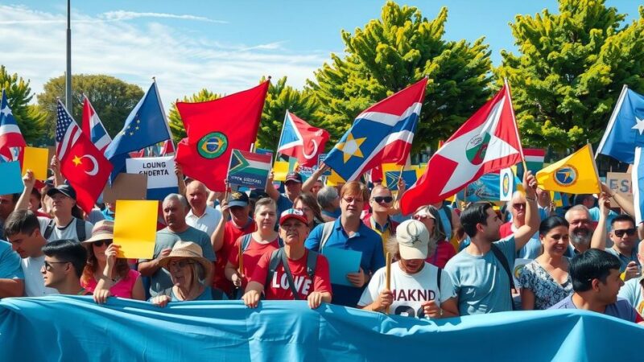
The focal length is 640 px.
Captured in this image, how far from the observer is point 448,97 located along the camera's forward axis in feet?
108

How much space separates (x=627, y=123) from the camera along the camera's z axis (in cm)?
750

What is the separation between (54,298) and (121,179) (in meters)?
3.41

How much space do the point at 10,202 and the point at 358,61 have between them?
2947 cm

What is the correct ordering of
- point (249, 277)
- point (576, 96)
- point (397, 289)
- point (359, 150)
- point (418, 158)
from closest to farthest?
point (397, 289) → point (249, 277) → point (359, 150) → point (576, 96) → point (418, 158)

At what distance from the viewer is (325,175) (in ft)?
38.7

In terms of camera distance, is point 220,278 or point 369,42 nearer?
point 220,278

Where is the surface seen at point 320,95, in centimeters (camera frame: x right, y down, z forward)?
(-7, -509, 3772)

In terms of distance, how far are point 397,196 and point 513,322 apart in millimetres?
3629

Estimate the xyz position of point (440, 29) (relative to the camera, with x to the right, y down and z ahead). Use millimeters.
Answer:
(6439, -8228, 34469)

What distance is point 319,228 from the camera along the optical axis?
5449mm

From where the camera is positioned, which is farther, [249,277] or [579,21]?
[579,21]

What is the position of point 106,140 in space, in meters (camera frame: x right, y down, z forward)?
(-3.56, -0.67, 10.50)

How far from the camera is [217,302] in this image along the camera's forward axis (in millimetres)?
4301

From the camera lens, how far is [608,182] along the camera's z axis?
7.91m

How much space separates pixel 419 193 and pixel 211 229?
212 centimetres

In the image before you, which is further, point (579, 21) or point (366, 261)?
point (579, 21)

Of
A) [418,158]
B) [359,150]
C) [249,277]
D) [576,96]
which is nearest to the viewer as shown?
[249,277]

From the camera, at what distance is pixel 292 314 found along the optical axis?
13.9ft

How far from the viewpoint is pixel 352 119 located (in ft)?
114

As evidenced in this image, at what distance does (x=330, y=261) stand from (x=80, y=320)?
6.01 feet

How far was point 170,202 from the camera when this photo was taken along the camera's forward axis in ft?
18.0

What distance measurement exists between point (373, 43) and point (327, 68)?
4.17 m
